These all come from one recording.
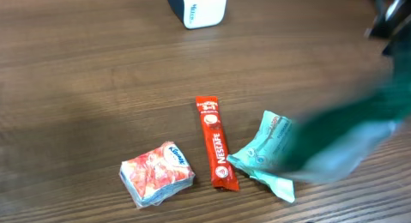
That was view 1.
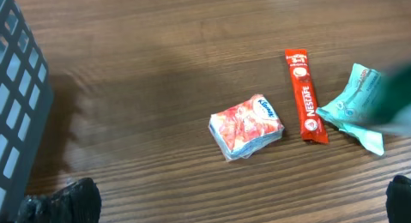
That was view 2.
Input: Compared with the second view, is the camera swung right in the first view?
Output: yes
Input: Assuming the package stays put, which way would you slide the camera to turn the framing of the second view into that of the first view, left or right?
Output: right
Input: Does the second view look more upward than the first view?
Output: no
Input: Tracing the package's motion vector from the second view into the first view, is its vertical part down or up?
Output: down
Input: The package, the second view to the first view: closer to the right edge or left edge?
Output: left edge
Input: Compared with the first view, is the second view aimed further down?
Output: yes
